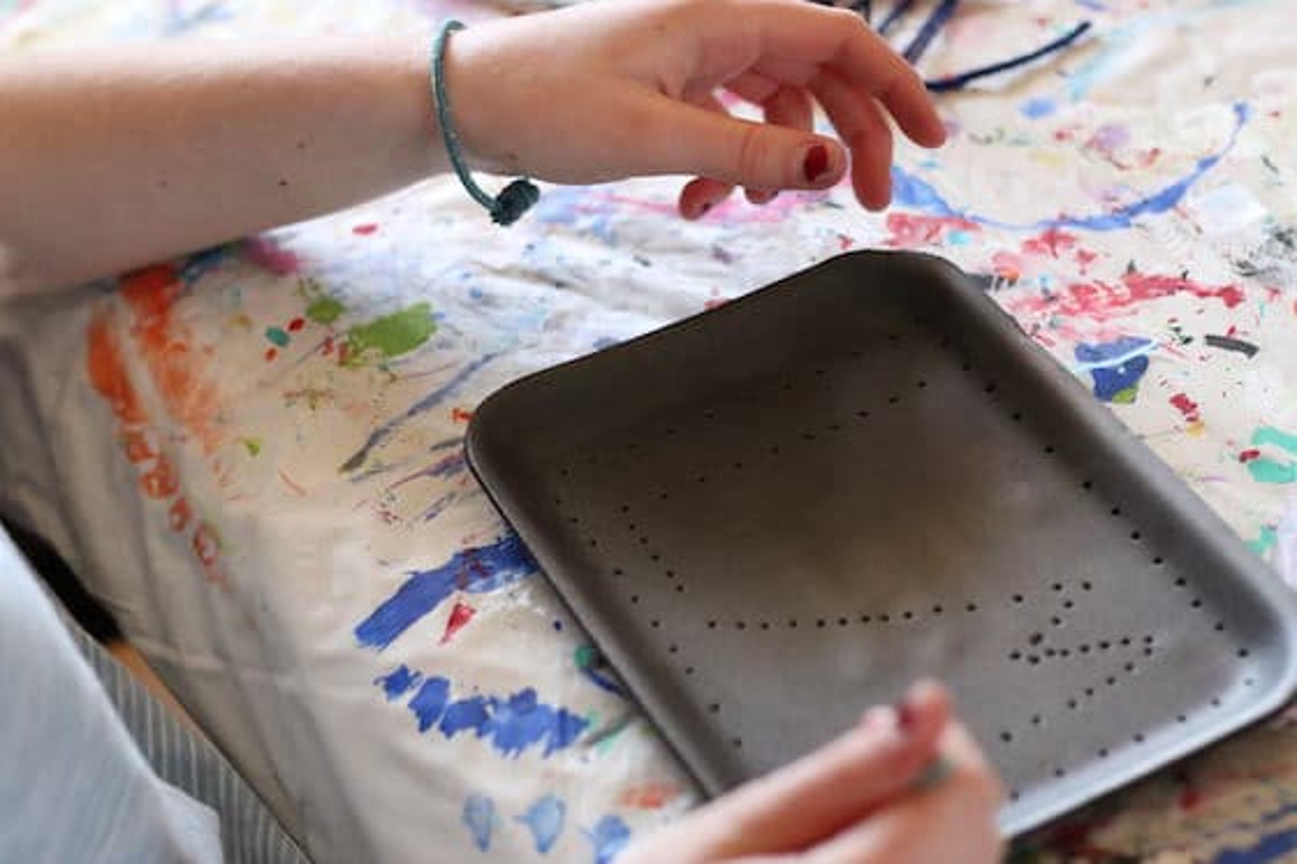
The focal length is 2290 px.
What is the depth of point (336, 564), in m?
0.634
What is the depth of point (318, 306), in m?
0.710
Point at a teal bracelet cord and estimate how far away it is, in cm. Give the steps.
Position in the image: (508, 193)
Endpoints: (434, 40), (510, 223)
Size in pixels = sqrt((510 - 434)**2 + (223 - 40)**2) = 198 px
Real size ~ 6.0 cm
Distance = focal length * real size / size in pixels = 2290 * 6.0 / 198 = 69.4 cm
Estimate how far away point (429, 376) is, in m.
0.680
